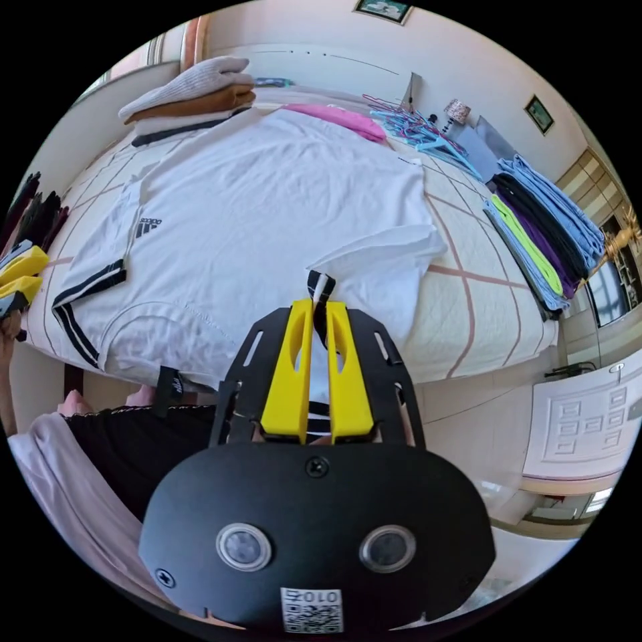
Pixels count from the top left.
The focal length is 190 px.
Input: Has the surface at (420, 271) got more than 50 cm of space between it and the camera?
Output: no
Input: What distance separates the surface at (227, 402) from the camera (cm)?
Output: approximately 6.6 cm
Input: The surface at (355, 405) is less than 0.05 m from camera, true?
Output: no
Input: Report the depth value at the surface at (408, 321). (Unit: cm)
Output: approximately 21.4 cm
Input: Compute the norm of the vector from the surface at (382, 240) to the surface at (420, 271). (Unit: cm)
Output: approximately 6.8 cm
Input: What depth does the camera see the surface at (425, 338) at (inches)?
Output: approximately 8.8 in
